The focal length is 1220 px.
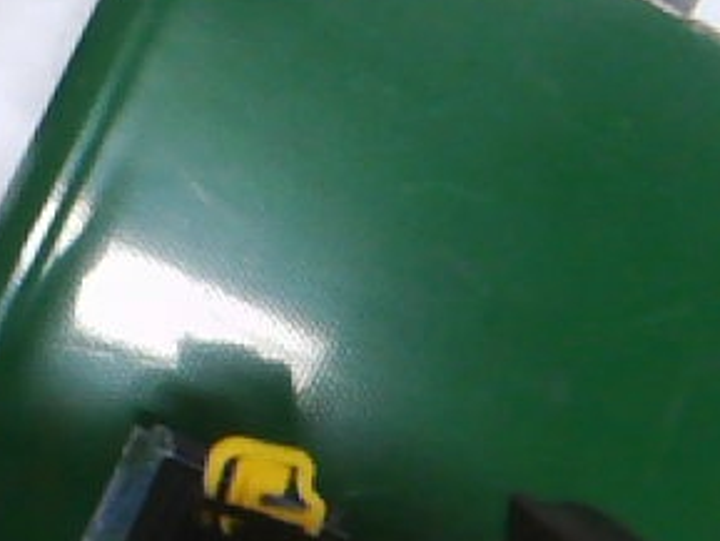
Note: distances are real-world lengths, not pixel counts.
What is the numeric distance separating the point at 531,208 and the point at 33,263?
75 mm

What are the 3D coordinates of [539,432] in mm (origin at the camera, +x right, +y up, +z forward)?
(27, -25, 191)

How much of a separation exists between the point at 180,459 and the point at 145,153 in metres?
0.046

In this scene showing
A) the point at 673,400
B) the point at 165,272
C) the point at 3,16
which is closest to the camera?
the point at 165,272

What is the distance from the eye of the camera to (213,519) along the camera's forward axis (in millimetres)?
147

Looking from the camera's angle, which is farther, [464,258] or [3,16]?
[3,16]

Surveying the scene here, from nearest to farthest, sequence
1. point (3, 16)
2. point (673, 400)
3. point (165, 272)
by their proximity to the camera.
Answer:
point (165, 272), point (673, 400), point (3, 16)

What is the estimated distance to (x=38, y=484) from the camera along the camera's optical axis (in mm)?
170

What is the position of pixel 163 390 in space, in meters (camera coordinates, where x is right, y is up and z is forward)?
(-0.028, -0.017, 0.175)

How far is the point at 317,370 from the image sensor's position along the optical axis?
181 millimetres

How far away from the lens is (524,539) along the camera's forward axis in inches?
4.69

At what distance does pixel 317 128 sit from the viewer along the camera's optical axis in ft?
0.589

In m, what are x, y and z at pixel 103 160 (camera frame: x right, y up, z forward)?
(-0.037, 0.016, 0.172)

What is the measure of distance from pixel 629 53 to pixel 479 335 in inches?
1.88

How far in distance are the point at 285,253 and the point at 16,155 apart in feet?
0.262

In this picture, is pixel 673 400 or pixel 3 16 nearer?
pixel 673 400

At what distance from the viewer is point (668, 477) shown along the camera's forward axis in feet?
0.647

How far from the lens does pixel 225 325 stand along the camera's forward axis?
177mm

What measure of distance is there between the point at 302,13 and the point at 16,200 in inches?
1.95

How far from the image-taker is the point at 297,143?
0.179 meters

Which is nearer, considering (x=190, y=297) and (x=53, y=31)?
(x=190, y=297)

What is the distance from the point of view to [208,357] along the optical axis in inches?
6.95

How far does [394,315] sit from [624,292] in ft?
0.119
